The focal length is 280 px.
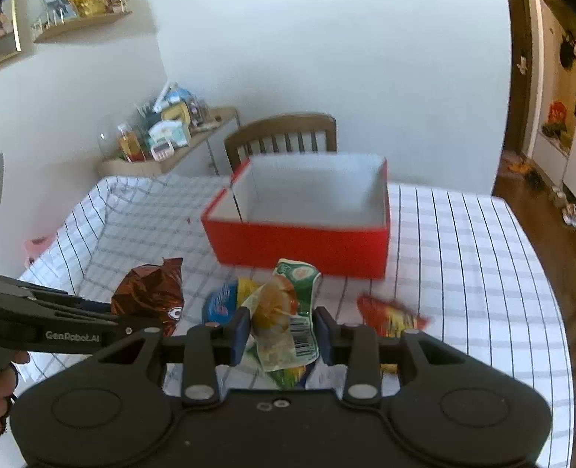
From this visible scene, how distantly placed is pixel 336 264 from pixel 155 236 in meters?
0.421

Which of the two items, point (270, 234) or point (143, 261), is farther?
point (143, 261)

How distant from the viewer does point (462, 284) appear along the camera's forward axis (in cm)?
36.8

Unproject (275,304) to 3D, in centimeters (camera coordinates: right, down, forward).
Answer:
(-0.6, 3.5, 13.5)

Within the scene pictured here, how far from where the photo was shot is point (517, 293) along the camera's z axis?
0.327 meters

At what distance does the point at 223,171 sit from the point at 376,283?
36.81 inches

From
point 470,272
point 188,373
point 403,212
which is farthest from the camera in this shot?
point 403,212

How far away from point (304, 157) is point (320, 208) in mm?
111

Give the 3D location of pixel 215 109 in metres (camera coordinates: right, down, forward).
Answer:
(-0.358, -0.625, 1.244)

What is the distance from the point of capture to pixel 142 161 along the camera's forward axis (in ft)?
2.788

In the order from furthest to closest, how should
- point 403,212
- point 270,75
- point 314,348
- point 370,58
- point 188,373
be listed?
point 270,75
point 370,58
point 403,212
point 314,348
point 188,373

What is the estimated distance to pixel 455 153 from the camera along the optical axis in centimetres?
107.8

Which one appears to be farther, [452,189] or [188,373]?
[452,189]

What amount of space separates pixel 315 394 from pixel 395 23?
1.214 m

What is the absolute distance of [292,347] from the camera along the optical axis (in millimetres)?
128

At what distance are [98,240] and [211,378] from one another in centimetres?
73.8

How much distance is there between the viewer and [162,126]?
3.035 feet

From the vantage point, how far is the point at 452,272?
38.9 cm

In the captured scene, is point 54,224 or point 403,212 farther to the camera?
point 54,224

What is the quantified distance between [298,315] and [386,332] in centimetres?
18.8

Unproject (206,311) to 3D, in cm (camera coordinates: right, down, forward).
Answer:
(-11.4, 10.7, 36.6)

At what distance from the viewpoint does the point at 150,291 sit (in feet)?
0.656

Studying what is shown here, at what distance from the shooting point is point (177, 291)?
0.213 metres
